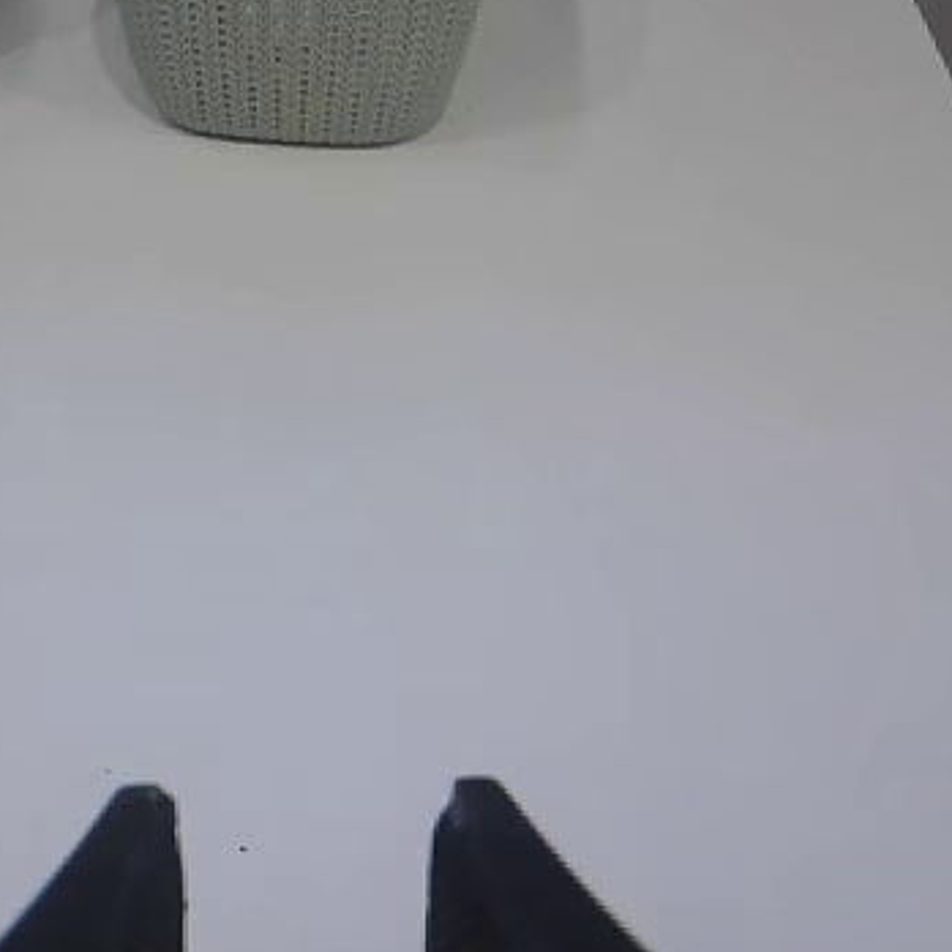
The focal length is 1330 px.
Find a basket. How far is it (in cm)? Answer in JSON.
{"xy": [347, 61], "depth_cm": 50.7}
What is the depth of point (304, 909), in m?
0.344
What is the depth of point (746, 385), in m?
0.467
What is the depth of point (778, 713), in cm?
38.4
